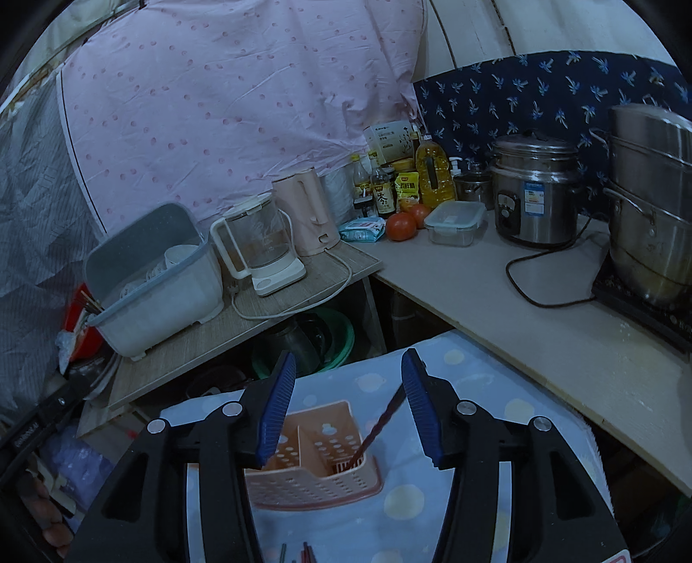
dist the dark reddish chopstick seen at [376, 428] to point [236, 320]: 48.8 cm
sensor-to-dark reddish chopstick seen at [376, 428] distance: 20.2 cm
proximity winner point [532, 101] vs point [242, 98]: point [532, 101]
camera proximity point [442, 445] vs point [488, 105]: point [442, 445]
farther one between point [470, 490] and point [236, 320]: point [236, 320]
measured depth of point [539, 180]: 43.1 cm
